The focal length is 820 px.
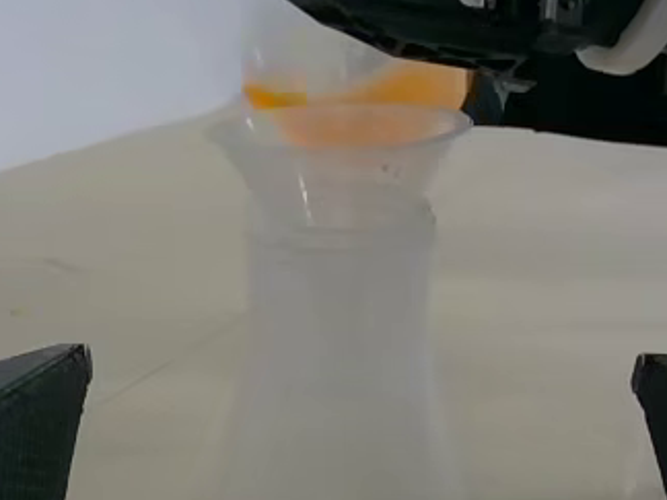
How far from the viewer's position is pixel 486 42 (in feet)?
0.81

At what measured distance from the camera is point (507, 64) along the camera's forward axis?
250 mm

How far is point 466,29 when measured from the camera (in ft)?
0.80

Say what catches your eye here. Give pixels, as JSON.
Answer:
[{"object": "little funnel", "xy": [340, 153]}, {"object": "bottle", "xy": [340, 488]}]

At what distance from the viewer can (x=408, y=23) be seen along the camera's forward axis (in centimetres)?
24.6

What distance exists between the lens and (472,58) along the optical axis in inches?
10.01
